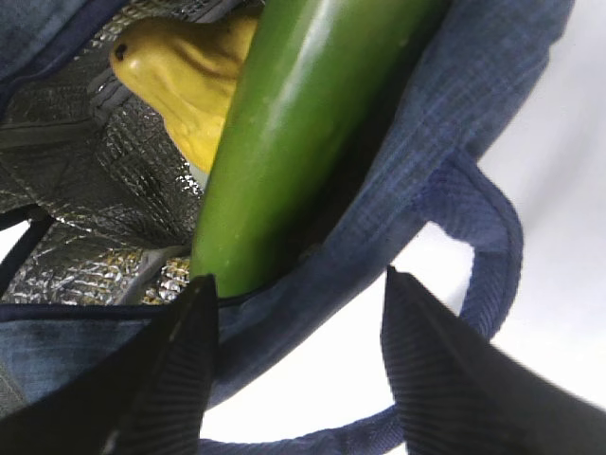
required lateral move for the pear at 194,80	Left
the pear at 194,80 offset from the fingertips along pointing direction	5.9 cm
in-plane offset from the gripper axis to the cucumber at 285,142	0.4 cm left; 3.6 cm up
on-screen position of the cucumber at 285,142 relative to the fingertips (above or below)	Above
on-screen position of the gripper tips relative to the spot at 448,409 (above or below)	Above
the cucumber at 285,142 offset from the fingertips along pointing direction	2.9 cm
